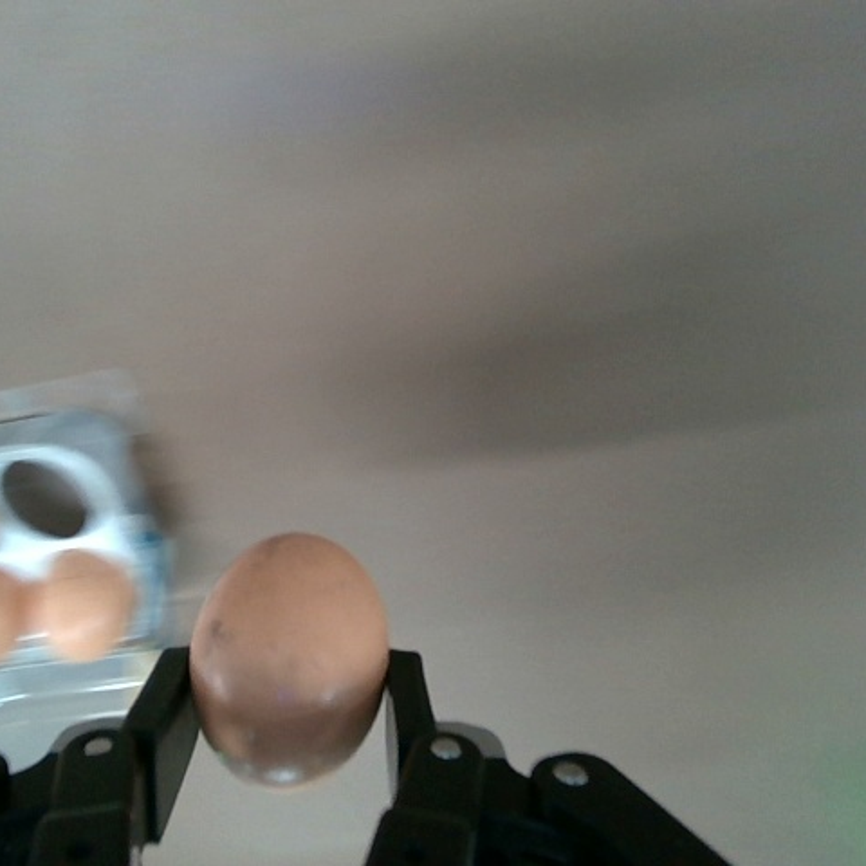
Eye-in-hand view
How wide is the orange-brown egg where the fingers would close on it (mm)? Just the number. -> 41
How far is the orange-brown egg from where the picture was taken (mm)? Just the number. -> 136
